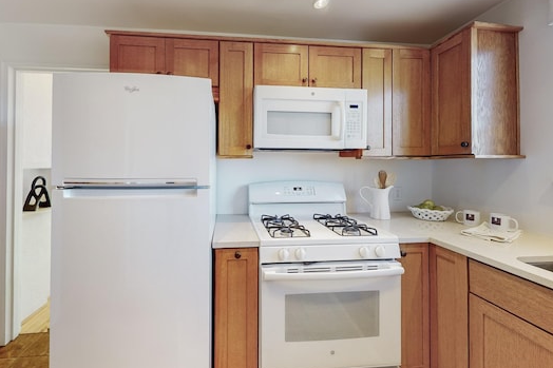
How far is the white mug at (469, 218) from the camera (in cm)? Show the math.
Endpoints: (455, 218), (480, 218)
Physical size ~ 16.9 cm
Apparent size = 480 - 455 = 25 px
Focal length ~ 300 px
Depth = focal length * physical size / apparent size = 300 * 16.9 / 25 = 202.8 cm
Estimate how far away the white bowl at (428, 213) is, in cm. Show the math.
Endpoints: (408, 209), (454, 212)
Physical size ~ 32.6 cm
Apparent size = sqrt((454 - 408)**2 + (212 - 209)**2) = 46 px
Depth = focal length * physical size / apparent size = 300 * 32.6 / 46 = 212.6 cm
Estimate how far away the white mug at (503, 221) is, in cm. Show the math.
Endpoints: (488, 221), (519, 224)
Physical size ~ 17.9 cm
Apparent size = sqrt((519 - 488)**2 + (224 - 221)**2) = 31 px
Depth = focal length * physical size / apparent size = 300 * 17.9 / 31 = 173.2 cm
